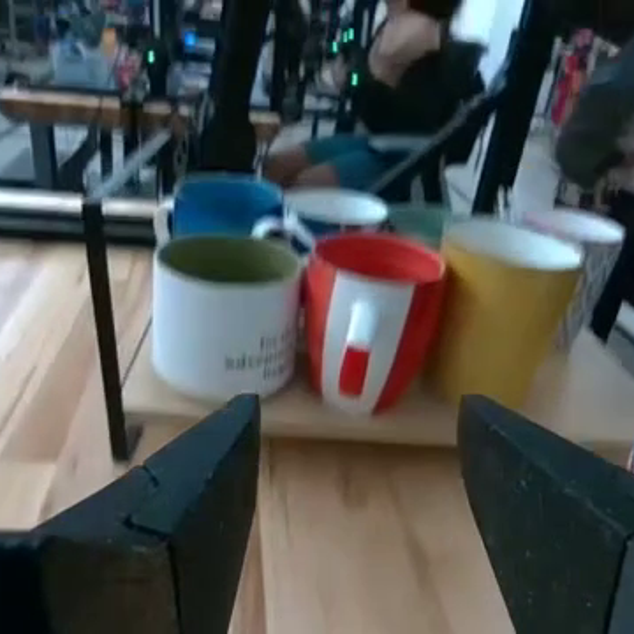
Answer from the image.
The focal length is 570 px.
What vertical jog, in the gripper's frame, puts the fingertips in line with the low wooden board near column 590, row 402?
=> The up/down offset of the low wooden board near column 590, row 402 from the tool axis, in the end effector's frame, is 153 millimetres down.
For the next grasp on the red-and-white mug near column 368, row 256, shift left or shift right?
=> Right.
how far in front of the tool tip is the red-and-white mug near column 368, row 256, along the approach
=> Looks like 292 millimetres.
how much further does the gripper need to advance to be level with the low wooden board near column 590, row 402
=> 296 millimetres ahead.
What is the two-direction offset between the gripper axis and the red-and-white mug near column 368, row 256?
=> Go 26 millimetres to the right and 37 millimetres down.
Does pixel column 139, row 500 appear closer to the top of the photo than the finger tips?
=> No.
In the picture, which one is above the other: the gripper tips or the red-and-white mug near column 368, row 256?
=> In the picture, the red-and-white mug near column 368, row 256 is above the gripper tips.
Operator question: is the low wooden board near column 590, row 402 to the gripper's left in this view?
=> no
